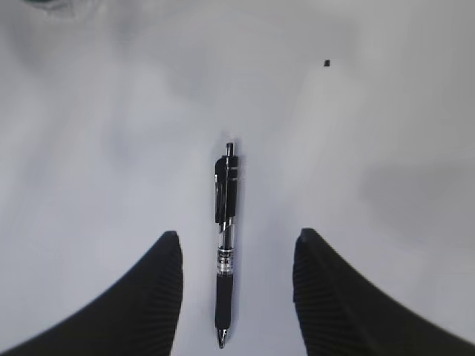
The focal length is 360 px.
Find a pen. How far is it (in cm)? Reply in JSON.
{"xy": [226, 237], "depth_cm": 25.1}
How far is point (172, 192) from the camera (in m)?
0.26
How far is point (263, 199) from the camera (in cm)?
25.7
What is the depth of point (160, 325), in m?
0.09
